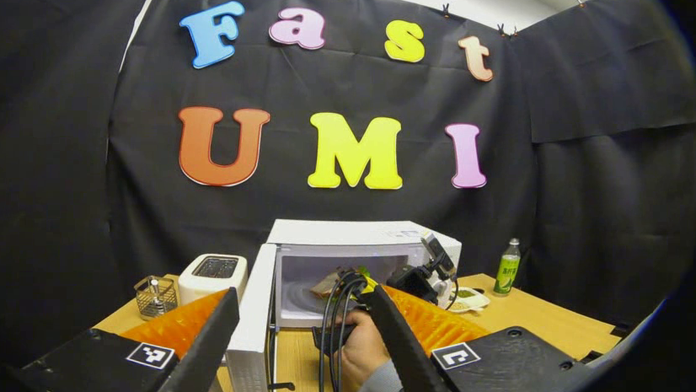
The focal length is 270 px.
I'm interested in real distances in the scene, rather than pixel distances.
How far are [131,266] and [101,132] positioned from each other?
533 mm

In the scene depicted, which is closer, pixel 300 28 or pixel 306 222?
pixel 306 222

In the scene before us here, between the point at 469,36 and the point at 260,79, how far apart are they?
1.038m

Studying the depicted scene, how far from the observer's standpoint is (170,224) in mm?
726

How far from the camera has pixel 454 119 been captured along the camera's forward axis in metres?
0.985

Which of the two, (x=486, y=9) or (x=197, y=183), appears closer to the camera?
(x=197, y=183)

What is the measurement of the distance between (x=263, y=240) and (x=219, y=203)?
194 millimetres

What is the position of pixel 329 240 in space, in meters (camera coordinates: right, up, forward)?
(-0.034, -0.101, 0.529)

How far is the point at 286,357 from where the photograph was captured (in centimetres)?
41.7

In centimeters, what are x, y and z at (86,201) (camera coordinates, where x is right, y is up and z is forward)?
(-78.2, -4.2, 52.8)

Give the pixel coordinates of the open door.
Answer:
(253,348)

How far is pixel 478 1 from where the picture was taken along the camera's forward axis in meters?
1.108

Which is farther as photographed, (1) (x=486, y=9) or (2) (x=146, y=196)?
(1) (x=486, y=9)

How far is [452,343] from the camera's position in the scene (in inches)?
3.30

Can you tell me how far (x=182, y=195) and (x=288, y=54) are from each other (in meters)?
0.673

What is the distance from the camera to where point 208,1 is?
700 millimetres

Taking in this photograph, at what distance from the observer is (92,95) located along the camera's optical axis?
1.605 feet

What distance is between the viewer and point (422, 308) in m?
0.119
